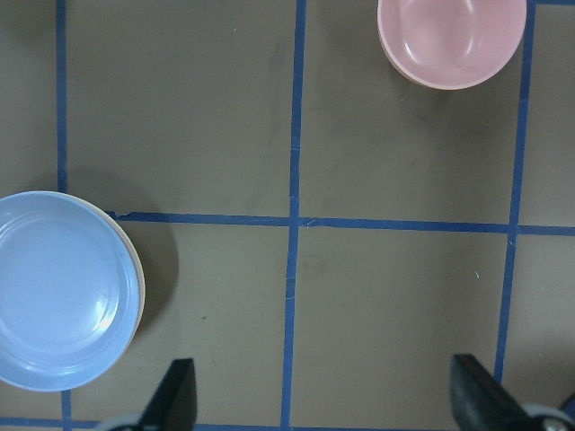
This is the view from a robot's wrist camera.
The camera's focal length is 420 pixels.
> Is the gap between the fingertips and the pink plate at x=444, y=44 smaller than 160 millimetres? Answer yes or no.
no
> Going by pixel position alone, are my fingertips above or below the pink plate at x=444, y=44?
below
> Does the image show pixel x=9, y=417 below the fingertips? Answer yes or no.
yes
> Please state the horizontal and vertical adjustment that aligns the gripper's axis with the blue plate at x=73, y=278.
left: 243 millimetres; down: 41 millimetres
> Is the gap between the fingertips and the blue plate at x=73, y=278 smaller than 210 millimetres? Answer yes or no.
no
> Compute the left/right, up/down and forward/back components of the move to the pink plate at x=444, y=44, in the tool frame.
right: 146 millimetres; up: 203 millimetres; forward: 294 millimetres
